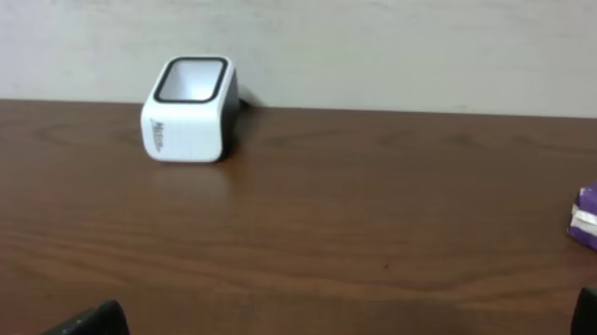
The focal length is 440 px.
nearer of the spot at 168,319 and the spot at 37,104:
the spot at 168,319
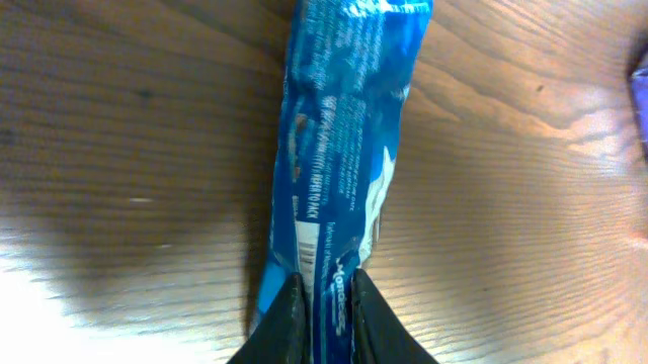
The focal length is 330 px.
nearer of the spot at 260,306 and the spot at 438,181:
the spot at 260,306
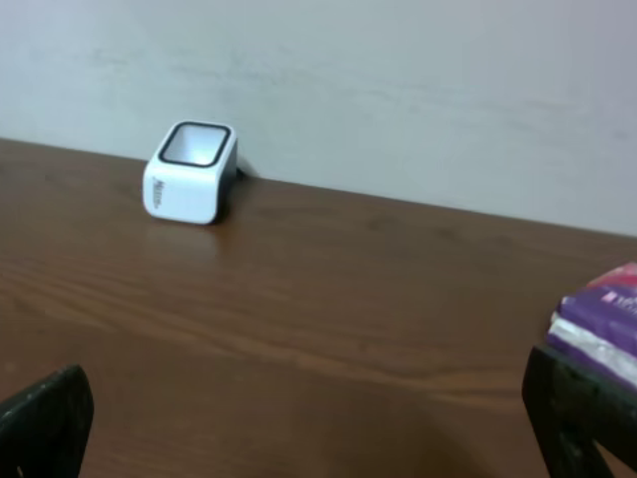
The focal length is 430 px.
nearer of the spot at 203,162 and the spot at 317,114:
the spot at 203,162
